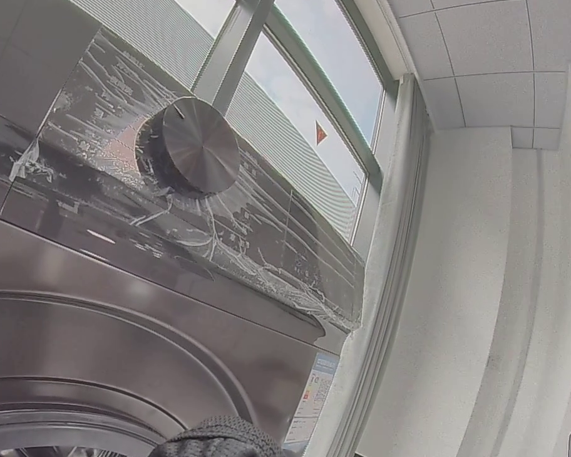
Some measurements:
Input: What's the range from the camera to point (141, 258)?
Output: 16.1 cm
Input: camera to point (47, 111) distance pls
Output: 11.5 cm
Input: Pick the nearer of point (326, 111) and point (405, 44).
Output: point (326, 111)
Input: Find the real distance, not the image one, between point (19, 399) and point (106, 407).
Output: 5.4 cm
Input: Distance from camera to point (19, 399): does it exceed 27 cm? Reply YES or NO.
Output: NO
